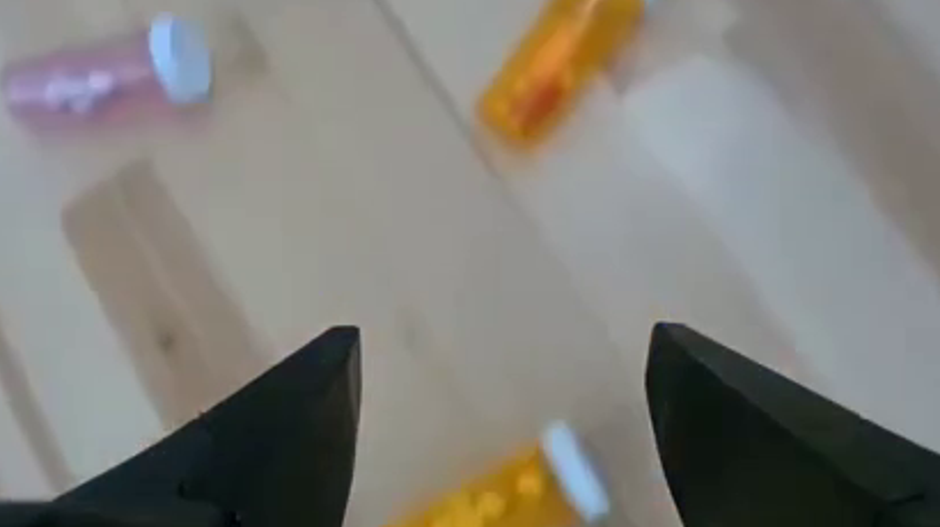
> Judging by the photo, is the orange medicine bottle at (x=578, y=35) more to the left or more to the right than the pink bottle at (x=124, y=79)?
right
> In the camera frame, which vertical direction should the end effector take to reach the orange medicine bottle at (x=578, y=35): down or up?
up
